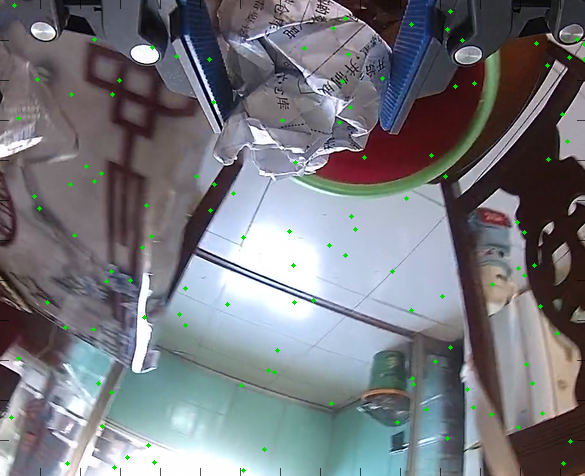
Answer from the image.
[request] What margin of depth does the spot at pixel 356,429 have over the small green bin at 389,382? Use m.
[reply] 0.55 meters.
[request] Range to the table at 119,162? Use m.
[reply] 0.30 meters.
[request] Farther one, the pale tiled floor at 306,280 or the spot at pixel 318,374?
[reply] The spot at pixel 318,374.
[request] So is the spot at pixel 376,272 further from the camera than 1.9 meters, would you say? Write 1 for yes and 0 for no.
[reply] 0
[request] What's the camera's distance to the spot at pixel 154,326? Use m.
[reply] 0.58 meters.
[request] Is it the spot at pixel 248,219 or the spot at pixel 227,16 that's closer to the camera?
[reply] The spot at pixel 227,16.
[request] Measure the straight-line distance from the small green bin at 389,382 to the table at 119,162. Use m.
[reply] 1.81 meters.
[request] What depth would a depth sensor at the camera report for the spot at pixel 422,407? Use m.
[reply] 1.48 meters.
